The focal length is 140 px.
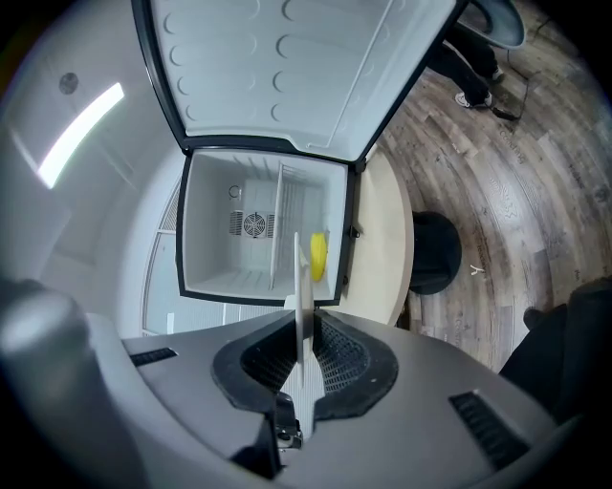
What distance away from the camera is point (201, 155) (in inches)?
11.24

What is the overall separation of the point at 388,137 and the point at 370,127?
4.598 feet

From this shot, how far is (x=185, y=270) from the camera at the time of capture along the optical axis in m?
0.306

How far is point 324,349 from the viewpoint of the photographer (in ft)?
0.279

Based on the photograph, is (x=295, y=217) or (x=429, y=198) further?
(x=429, y=198)

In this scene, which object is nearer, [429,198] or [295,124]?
[295,124]

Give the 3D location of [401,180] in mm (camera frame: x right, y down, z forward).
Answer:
(181, -121, 237)

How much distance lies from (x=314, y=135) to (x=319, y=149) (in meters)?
0.041

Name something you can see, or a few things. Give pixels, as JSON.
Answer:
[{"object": "plate", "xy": [300, 296]}]

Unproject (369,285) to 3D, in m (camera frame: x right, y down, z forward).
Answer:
(0.139, 0.095, 0.299)

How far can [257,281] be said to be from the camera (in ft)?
1.397

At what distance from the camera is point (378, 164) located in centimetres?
28.8

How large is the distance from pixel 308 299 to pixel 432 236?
0.984 meters

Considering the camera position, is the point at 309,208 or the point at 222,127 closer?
the point at 222,127

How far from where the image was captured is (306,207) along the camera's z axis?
53.9cm

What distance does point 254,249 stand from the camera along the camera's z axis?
0.527 metres

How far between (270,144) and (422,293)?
1.078 metres

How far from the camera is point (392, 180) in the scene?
244 mm
